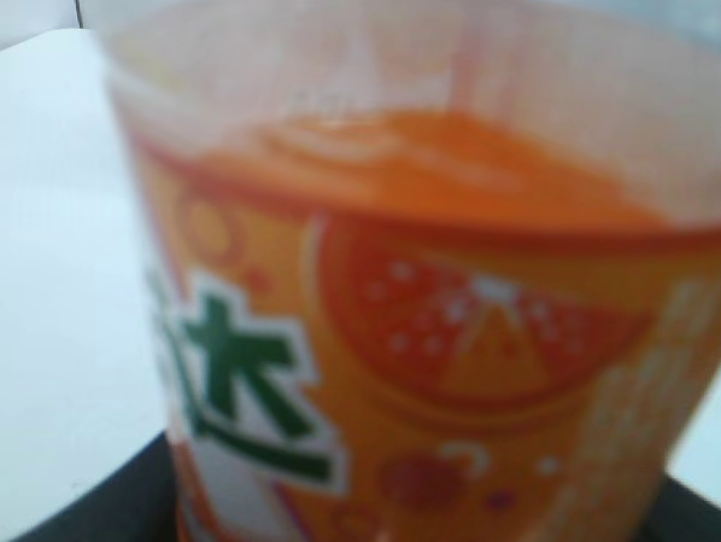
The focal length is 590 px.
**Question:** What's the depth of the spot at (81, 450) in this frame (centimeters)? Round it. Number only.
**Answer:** 22

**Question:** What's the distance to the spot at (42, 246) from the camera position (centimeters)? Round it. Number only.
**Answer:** 31

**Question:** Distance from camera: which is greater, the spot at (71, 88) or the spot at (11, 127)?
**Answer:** spot at (71, 88)

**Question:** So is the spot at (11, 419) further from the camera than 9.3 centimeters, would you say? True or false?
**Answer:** true

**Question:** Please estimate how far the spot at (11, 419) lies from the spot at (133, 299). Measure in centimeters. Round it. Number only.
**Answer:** 7

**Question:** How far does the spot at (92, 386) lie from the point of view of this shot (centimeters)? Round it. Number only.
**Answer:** 24

